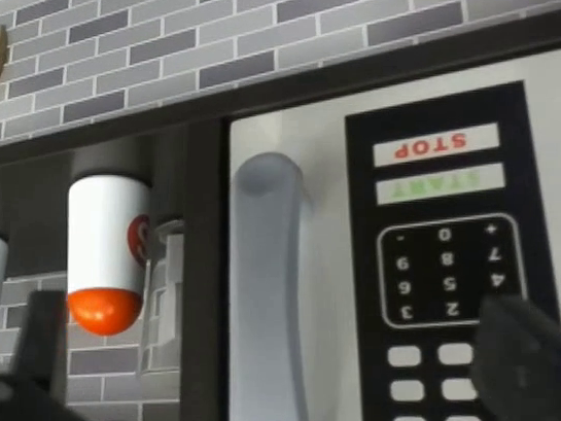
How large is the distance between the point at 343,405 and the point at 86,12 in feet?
1.112

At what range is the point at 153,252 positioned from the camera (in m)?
0.348

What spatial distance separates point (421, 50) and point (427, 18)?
153mm

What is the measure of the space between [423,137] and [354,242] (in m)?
0.035

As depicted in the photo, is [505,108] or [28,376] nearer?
[28,376]

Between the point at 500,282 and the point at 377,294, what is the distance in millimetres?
31

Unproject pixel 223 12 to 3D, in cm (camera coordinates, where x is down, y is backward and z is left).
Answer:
(-10.9, -42.2, 3.2)

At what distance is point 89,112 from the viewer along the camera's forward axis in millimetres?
436

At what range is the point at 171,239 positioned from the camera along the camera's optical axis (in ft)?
1.118

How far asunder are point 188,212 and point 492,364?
11.2cm

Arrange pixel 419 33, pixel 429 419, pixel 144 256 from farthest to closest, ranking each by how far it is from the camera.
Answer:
pixel 419 33, pixel 144 256, pixel 429 419

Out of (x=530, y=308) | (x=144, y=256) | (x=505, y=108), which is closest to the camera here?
(x=530, y=308)

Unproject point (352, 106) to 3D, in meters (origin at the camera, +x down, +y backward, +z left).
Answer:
(-0.031, -0.237, -0.021)

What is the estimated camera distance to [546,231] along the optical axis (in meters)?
0.207

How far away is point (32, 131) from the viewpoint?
0.450 metres

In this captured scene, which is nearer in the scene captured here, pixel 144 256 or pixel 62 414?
pixel 62 414

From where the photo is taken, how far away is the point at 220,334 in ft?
0.735

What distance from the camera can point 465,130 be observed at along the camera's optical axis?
22.2 cm

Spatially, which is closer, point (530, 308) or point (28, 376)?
point (28, 376)

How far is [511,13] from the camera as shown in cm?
36.2

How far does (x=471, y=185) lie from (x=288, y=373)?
0.233ft

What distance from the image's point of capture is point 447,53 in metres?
0.229

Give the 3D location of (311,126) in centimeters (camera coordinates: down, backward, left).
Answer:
(-2.6, -23.9, -0.9)
